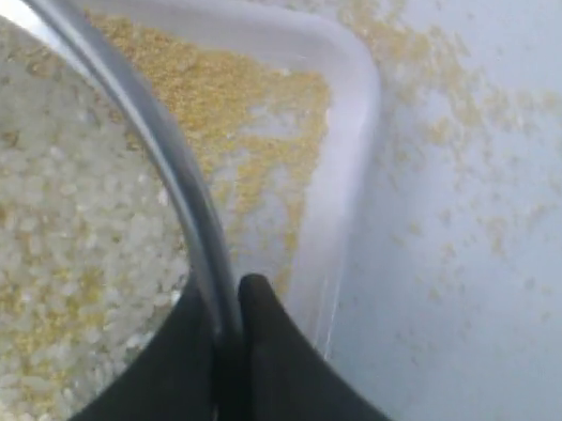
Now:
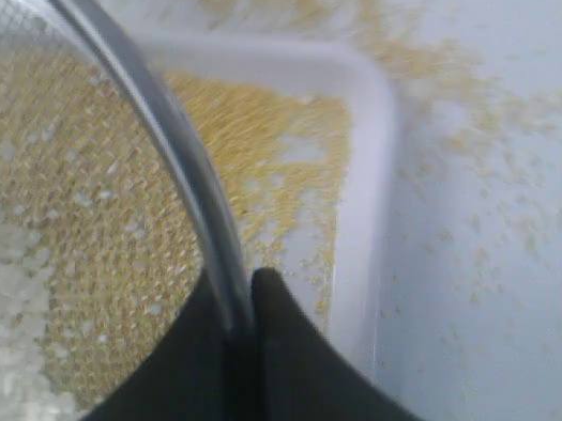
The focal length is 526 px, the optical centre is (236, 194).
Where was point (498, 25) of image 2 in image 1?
[490, 13]
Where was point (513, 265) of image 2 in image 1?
[478, 265]
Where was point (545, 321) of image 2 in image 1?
[505, 324]
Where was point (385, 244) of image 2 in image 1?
[352, 232]
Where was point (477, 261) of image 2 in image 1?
[443, 257]
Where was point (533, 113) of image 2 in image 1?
[516, 110]
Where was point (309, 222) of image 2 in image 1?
[275, 203]
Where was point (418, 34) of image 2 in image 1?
[407, 15]
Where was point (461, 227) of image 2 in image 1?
[431, 221]
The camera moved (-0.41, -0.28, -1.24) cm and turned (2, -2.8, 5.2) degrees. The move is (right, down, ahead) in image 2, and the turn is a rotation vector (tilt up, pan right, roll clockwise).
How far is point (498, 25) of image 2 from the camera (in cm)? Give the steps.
Same point in image 1: (490, 13)
Lens distortion: small
Corrected for the turn = (490, 13) rotated by (-2, 2.8, -5.2) degrees = (502, 6)
Parallax in y = 6 - 25 = -19 px
Pixels from centre = 6 - 194 = -188 px
Depth = (focal length · move down - pixels from centre · move ahead) / parallax = (526 · (-0.28) - (-188) · (-1.24)) / (-19) = (-147.28 - 233.12) / (-19) = -380.4 / (-19) = 20.0 cm
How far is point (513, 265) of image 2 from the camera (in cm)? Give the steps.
Same point in image 1: (478, 265)
Lens distortion: small
Corrected for the turn = (478, 265) rotated by (-2, 2.8, -5.2) degrees = (518, 262)
Parallax in x = 518 - 513 = 5 px, too small to triangulate
Depth ≈ 20.9 cm
